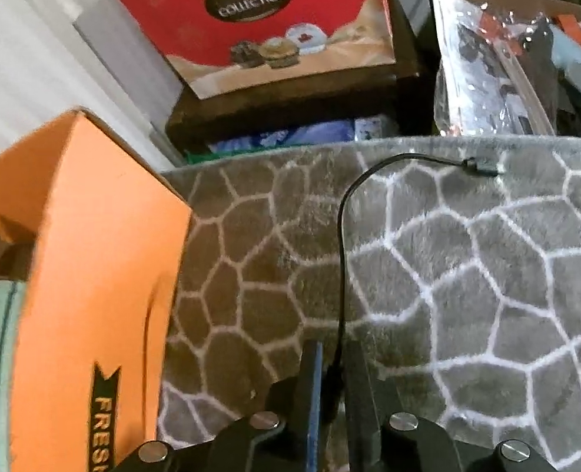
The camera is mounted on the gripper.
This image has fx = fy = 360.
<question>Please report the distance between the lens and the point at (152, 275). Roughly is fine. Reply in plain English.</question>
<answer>It's 170 mm away.</answer>
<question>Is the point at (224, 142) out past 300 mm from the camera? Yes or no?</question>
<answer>yes</answer>
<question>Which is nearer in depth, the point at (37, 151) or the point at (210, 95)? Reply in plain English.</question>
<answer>The point at (37, 151) is nearer.</answer>
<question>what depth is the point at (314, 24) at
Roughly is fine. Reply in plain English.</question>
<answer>The depth is 425 mm.</answer>
